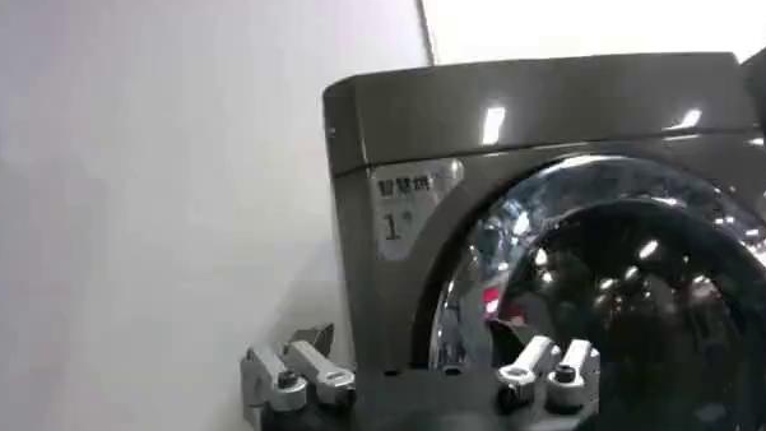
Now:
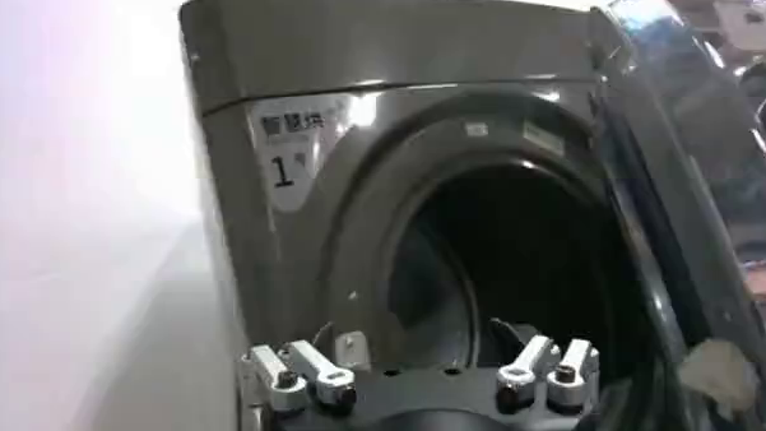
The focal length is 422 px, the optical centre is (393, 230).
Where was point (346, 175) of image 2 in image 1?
[445, 231]
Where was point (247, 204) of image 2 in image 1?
[363, 252]
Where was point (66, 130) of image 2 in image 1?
[241, 160]
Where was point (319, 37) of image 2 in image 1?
[433, 109]
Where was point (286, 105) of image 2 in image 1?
[400, 170]
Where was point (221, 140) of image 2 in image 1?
[347, 198]
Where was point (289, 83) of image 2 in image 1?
[404, 151]
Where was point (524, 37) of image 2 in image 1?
[642, 91]
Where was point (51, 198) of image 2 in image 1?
[227, 214]
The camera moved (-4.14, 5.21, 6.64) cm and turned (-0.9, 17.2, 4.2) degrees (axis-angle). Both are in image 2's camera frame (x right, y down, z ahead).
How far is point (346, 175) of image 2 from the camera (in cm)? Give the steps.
Same point in image 1: (445, 231)
Lens distortion: small
Corrected for the turn = (445, 231) rotated by (0.9, -17.2, -4.2) degrees = (317, 225)
Parallax in y = 225 − 175 = 50 px
Pixels from centre = 225 − 230 = -5 px
Depth = (focal length × move down − pixels from centre × move ahead) ÷ parallax = (422 × 5.21 − (-5) × 6.64) ÷ 50 = (2198.62 − (-33.2)) ÷ 50 = 2231.82 ÷ 50 = 44.6 cm
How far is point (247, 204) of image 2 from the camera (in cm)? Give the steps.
Same point in image 1: (363, 252)
Lens distortion: small
Corrected for the turn = (363, 252) rotated by (0.9, -17.2, -4.2) degrees = (231, 254)
Parallax in y = 254 − 204 = 50 px
Pixels from centre = 254 − 230 = 24 px
Depth = (focal length × move down − pixels from centre × move ahead) ÷ parallax = (422 × 5.21 − 24 × 6.64) ÷ 50 = (2198.62 − 159.36) ÷ 50 = 2039.26 ÷ 50 = 40.8 cm
